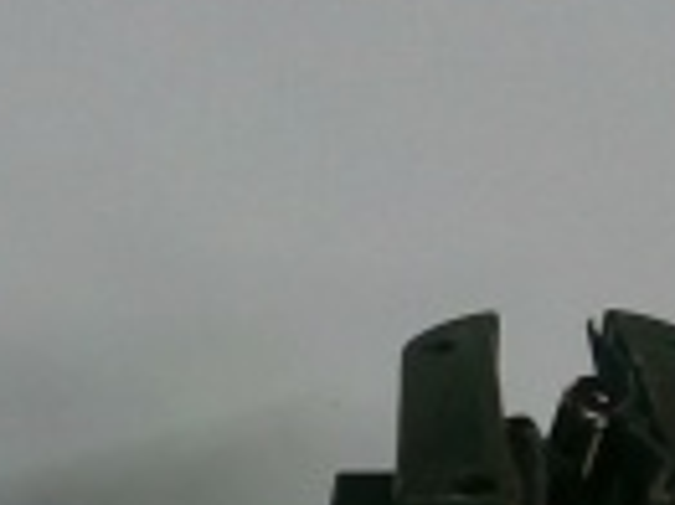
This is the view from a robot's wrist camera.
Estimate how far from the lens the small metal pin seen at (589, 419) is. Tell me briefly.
Looks like 9.0cm.

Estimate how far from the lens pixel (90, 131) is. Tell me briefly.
18.0cm or so.

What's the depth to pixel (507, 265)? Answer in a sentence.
Its depth is about 19.3cm.

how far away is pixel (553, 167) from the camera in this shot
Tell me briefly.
Close to 21.6cm.

